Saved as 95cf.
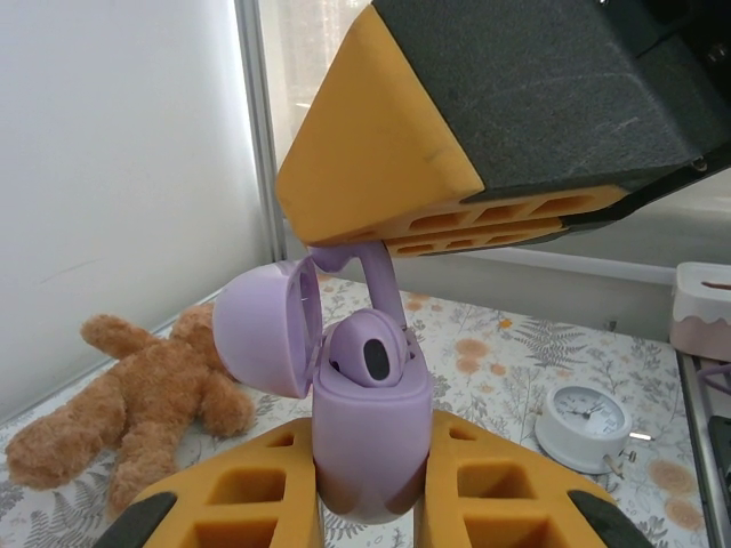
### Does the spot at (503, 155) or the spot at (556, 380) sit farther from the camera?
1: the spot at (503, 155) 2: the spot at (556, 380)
2: the spot at (556, 380)

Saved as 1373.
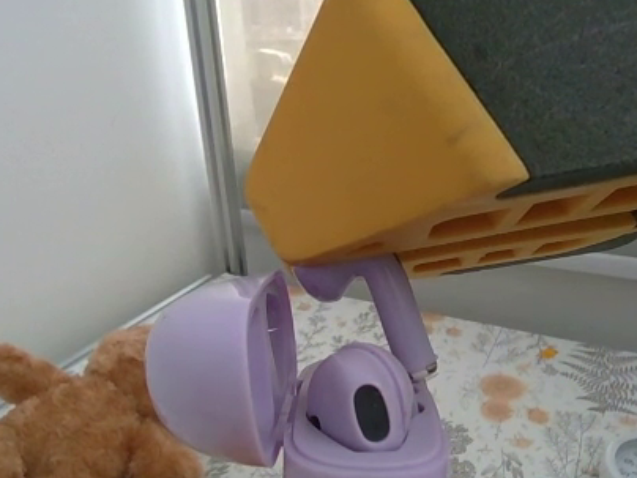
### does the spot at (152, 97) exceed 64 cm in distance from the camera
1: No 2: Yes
2: Yes

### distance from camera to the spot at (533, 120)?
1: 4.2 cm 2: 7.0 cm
2: 7.0 cm

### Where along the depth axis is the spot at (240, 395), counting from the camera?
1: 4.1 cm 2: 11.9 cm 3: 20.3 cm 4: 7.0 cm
4: 7.0 cm

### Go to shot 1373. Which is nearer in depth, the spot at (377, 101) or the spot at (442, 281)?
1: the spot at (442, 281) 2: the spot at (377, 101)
2: the spot at (377, 101)

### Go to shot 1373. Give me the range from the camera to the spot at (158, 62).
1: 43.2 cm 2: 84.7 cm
2: 84.7 cm

